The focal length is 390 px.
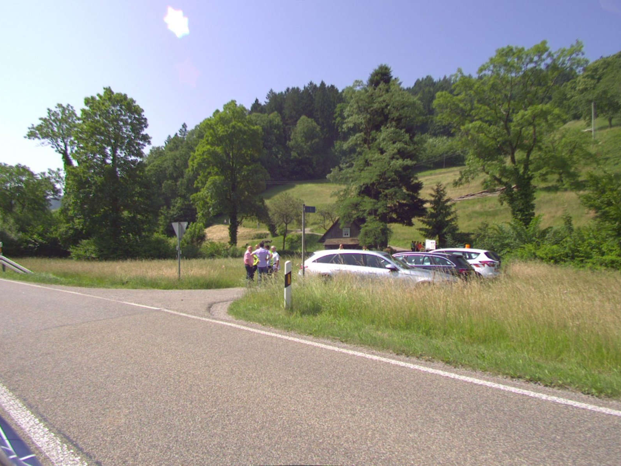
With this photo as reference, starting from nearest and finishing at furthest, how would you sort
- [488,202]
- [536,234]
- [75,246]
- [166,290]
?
[166,290] < [536,234] < [75,246] < [488,202]

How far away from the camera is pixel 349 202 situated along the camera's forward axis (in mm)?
42515

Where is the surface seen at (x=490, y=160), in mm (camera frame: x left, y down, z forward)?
(-18830, -7327, 40925)

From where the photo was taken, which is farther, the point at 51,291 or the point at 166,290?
the point at 166,290

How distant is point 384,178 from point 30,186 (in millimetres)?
46715

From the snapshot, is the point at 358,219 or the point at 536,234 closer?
the point at 536,234

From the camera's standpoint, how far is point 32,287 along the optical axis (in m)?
11.2

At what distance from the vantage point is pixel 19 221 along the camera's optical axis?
4587 cm

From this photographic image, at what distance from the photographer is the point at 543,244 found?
88.4ft

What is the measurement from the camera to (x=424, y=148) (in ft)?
144

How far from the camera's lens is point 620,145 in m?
71.7

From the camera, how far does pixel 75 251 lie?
42235 mm

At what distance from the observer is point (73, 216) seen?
39.7m

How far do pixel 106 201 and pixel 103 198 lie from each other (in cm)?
119

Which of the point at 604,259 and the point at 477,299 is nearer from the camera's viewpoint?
the point at 477,299

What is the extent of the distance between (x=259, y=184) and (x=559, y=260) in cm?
3797

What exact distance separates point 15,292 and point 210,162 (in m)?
41.3

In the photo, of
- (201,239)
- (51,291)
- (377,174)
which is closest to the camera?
(51,291)

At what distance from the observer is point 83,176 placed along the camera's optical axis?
40180 mm

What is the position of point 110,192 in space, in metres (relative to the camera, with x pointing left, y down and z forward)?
(22.42, -4.47, 43.00)

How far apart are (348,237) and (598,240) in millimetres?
26597

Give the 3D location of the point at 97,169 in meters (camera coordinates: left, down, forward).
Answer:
(22.33, -6.43, 40.13)

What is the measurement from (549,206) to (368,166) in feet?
87.0
